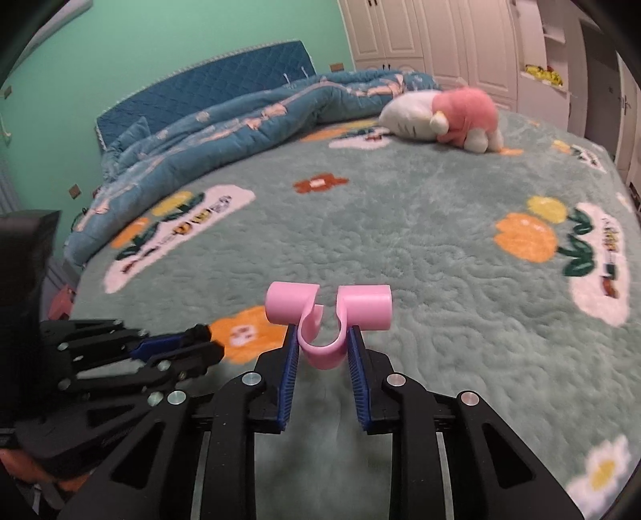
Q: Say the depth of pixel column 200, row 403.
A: 6.6 cm
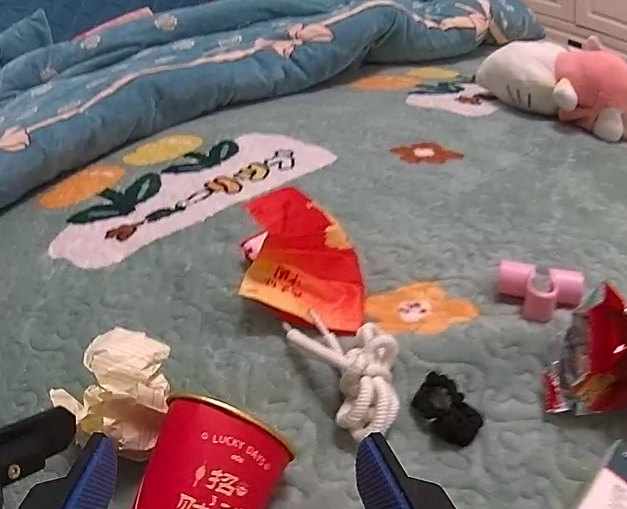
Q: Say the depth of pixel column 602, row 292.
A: 22.1 cm
